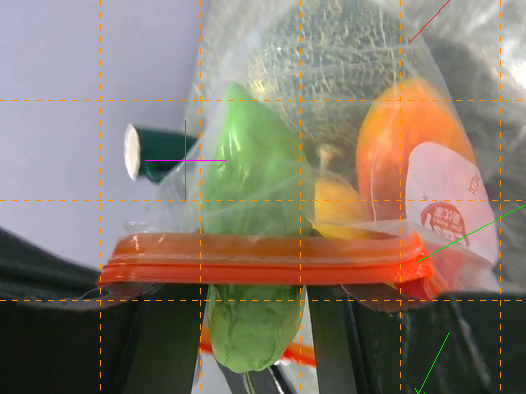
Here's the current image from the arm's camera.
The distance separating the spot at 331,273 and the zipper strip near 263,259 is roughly 2 cm.
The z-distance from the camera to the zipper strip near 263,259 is 9 cm.
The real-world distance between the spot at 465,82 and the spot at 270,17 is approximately 26 cm.
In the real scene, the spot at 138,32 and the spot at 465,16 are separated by 50 cm, point to point.
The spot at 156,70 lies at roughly 59 cm from the camera.
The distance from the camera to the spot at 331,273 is 9 cm.
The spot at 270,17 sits 40 cm from the camera.
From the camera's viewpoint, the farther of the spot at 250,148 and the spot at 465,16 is the spot at 465,16.
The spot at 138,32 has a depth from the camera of 54 cm.
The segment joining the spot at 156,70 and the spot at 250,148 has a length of 56 cm.
